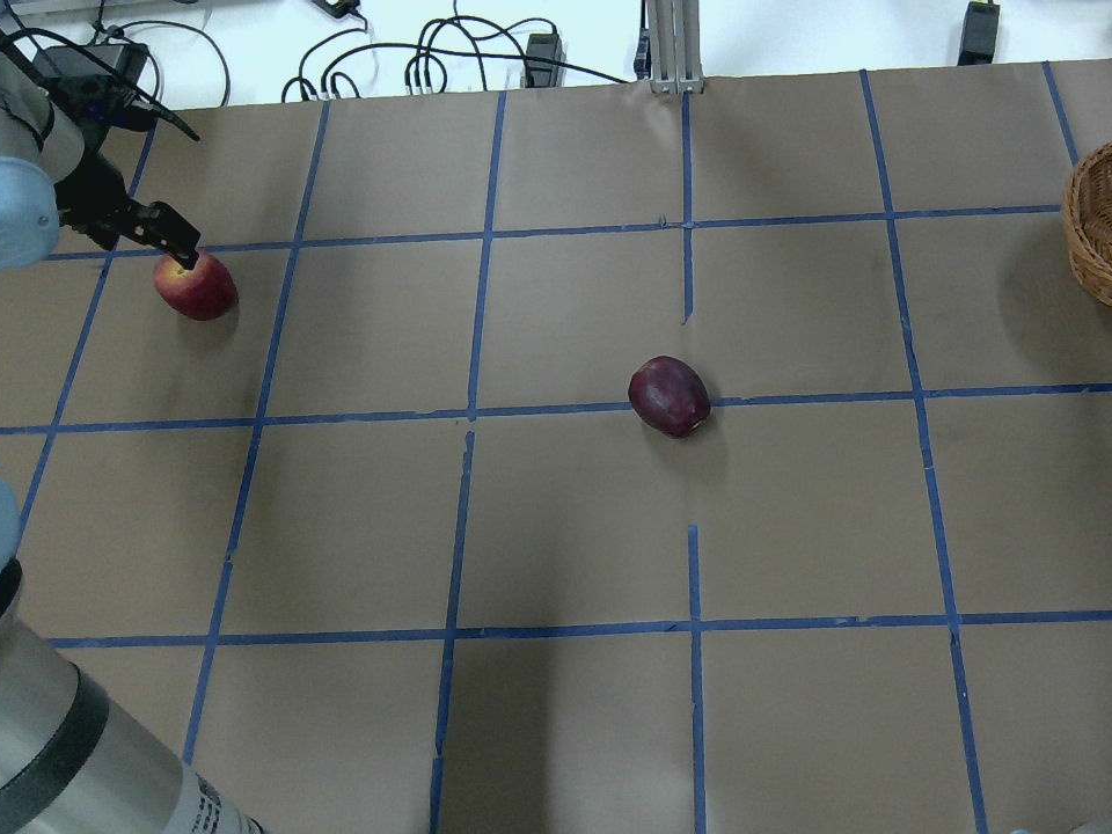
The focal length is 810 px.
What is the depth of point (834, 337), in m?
0.906
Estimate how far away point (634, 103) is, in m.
1.066
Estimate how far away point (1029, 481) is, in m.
0.828
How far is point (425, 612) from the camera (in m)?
0.804
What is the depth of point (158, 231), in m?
0.779
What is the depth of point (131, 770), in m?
0.385
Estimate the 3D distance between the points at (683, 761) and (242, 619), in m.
0.461
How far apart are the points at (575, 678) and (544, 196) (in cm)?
58.1
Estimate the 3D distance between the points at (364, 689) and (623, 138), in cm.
71.5
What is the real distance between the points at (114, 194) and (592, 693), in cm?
63.9
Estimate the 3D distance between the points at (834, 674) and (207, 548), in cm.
65.1
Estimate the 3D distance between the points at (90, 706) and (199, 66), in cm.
120.7
